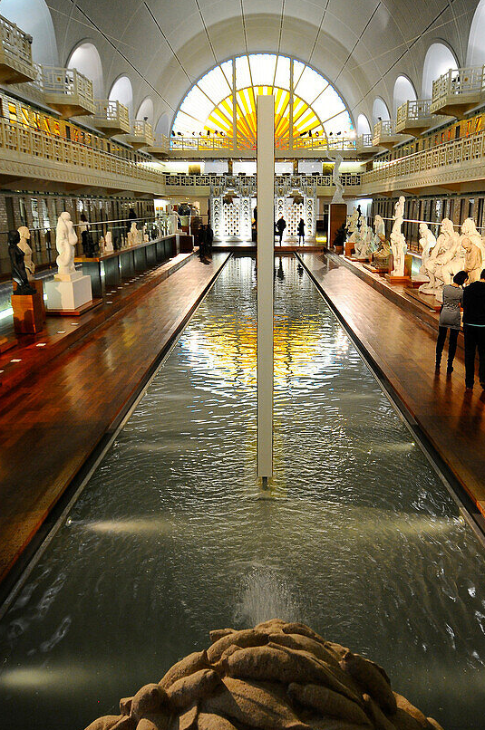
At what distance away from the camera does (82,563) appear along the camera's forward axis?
436 cm

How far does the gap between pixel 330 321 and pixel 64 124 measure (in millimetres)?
20462

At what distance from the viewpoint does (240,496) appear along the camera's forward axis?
5.40 metres

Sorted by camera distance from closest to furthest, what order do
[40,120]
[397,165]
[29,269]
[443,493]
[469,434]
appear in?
[443,493] < [469,434] < [29,269] < [40,120] < [397,165]

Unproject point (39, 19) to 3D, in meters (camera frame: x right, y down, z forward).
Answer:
(-7.61, -12.93, 25.74)

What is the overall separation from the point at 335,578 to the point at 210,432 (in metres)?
3.15

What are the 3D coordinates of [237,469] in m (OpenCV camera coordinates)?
(-0.05, 0.96, 6.00)

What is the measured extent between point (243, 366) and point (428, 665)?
22.4 ft

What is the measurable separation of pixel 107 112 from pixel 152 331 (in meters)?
24.1

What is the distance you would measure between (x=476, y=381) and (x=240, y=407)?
3263mm

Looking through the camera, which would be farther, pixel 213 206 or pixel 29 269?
pixel 213 206

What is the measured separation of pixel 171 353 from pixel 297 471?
5485 millimetres

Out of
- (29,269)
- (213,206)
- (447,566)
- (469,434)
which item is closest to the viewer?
(447,566)

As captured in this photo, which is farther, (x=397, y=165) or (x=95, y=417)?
(x=397, y=165)

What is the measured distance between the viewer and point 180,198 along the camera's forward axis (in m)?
46.3

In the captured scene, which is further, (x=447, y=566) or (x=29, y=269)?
(x=29, y=269)

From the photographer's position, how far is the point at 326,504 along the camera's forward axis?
5237mm

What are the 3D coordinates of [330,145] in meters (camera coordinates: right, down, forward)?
(6.60, -16.39, 50.36)

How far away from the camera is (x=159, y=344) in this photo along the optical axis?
1140cm

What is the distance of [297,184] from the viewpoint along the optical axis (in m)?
43.4

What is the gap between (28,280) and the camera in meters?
11.5

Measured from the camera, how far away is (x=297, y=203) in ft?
141

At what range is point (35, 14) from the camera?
25441 mm
